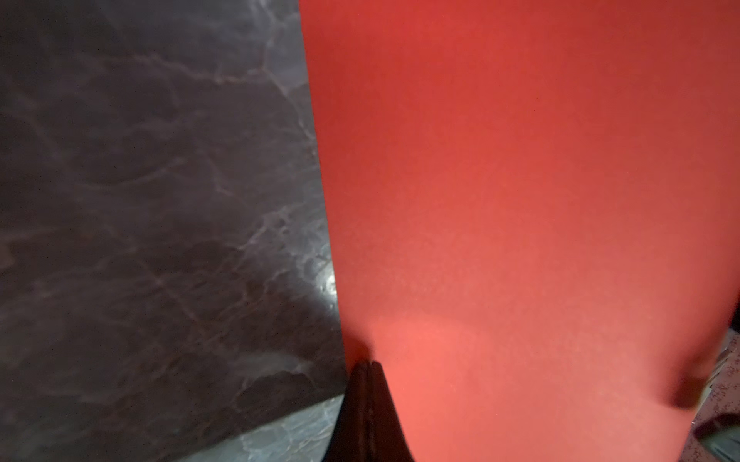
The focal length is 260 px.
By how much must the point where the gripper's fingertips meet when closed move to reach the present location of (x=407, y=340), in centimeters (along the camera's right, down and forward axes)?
(1.5, -1.2, 0.1)

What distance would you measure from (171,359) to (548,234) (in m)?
0.116

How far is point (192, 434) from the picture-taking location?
0.076 meters

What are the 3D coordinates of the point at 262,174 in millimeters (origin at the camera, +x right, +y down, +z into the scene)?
(-25, -12, 62)

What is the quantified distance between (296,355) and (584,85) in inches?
4.45

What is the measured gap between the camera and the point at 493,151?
0.244ft

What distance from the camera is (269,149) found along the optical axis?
6.1 cm

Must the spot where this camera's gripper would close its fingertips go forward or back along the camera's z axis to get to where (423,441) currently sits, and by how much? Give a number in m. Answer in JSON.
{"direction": "forward", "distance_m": 0.019}

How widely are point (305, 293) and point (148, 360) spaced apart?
0.040 m

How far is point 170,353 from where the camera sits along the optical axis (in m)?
0.066

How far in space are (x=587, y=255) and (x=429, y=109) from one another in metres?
0.075

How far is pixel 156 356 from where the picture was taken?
65 mm

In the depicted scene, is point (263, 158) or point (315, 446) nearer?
point (263, 158)

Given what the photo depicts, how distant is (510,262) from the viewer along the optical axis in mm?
88

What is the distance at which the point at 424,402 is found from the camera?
0.108m

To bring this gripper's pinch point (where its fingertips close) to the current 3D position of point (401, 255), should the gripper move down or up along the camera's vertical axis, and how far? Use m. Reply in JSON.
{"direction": "up", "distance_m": 0.042}

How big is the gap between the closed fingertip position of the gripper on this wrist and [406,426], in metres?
0.036

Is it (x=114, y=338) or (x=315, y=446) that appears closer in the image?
(x=114, y=338)

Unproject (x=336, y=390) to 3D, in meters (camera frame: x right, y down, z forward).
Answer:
(-0.011, 0.055, 0.094)

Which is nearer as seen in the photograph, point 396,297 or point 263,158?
point 263,158

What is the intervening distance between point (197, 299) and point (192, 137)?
0.120 ft

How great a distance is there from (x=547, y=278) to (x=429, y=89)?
73mm

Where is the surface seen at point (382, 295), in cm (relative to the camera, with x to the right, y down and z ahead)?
(0.5, 2.1, 8.7)

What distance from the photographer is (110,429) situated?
0.217 ft

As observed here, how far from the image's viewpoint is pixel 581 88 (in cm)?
7.3
